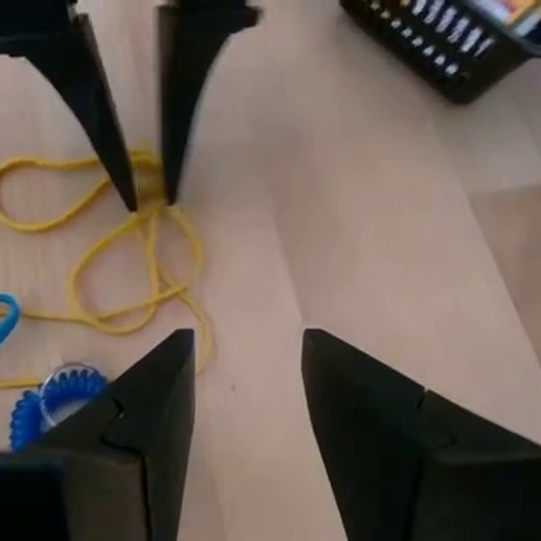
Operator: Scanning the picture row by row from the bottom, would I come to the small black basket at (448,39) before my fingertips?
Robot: no
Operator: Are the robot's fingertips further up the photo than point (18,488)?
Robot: yes
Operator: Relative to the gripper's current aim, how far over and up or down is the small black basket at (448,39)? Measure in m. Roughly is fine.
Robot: 0.10 to the right, then 0.08 up
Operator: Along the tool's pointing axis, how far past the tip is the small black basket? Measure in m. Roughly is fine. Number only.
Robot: 0.14
